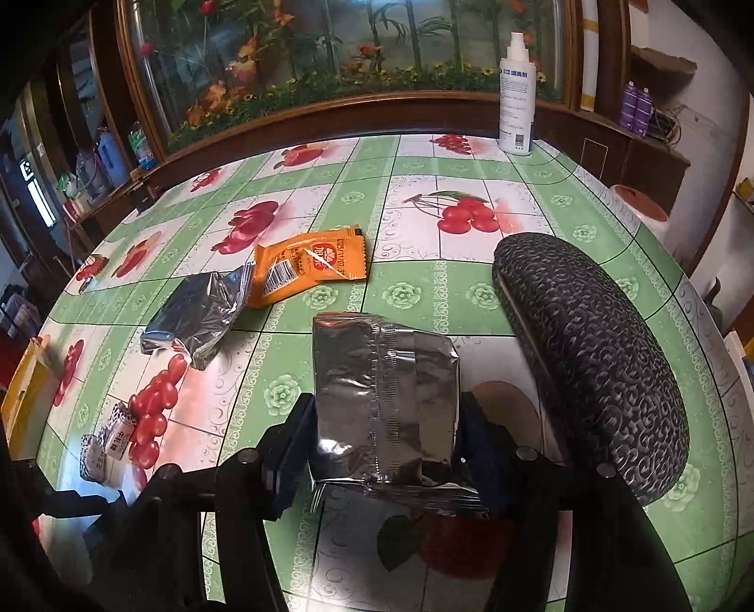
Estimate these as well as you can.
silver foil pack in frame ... yes
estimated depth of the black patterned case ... 9.1 centimeters
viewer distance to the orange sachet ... 17.6 centimeters
